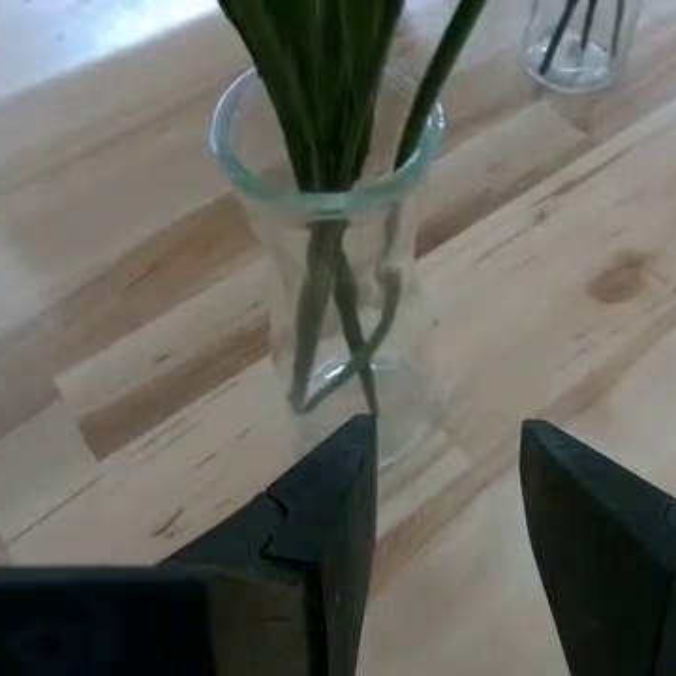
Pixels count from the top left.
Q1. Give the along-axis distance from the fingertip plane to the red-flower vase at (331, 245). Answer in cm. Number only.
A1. 3.7

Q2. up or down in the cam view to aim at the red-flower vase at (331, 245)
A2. up

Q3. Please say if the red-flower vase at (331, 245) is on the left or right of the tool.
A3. left

